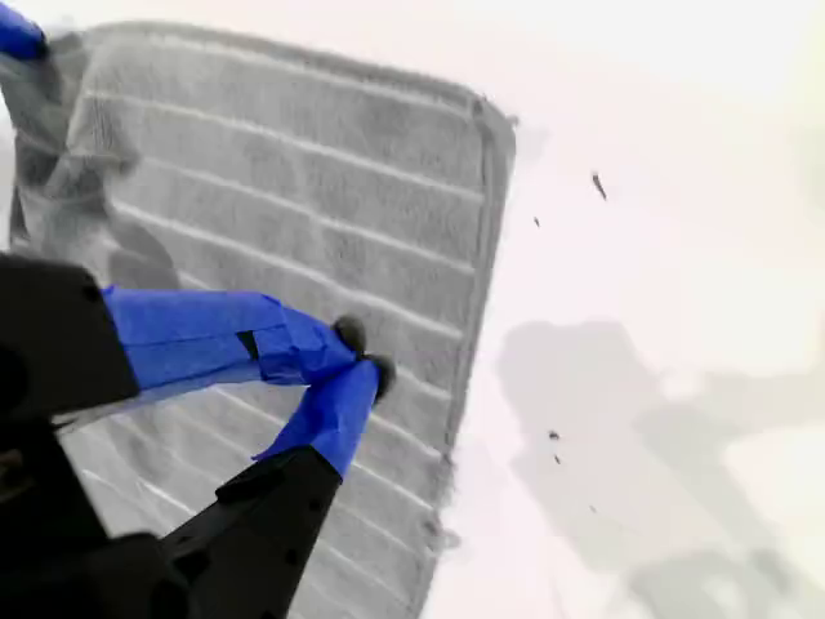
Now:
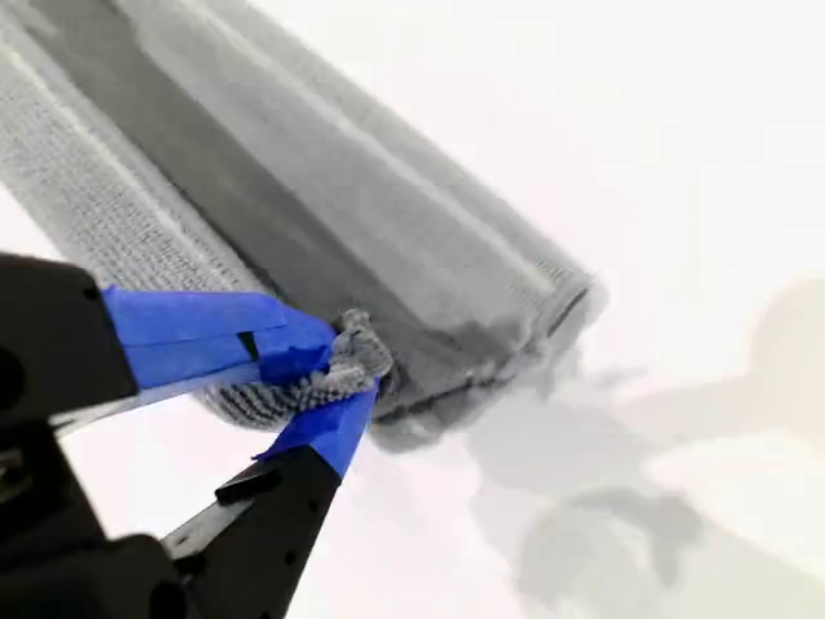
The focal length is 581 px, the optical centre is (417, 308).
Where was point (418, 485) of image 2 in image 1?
out of view
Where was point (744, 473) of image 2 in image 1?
out of view
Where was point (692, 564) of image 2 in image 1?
out of view
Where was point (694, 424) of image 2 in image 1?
out of view
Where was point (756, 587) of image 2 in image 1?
out of view
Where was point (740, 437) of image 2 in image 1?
out of view
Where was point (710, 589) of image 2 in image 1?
out of view
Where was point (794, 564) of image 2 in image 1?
out of view
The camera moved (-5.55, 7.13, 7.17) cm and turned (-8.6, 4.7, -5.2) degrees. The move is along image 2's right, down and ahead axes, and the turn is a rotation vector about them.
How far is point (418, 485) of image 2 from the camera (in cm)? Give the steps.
Match in image 1: out of view, so can't triangulate
Depth by eye ≈ 22.9 cm
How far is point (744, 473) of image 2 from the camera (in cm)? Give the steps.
Match in image 1: out of view, so can't triangulate
Depth by eye ≈ 17.5 cm
